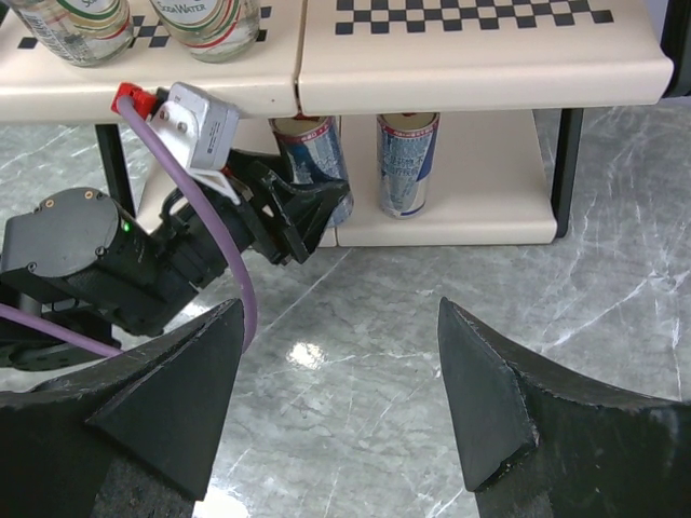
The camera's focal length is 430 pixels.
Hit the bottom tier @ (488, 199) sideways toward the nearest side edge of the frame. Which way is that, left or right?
Right
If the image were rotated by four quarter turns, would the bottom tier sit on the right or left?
Right
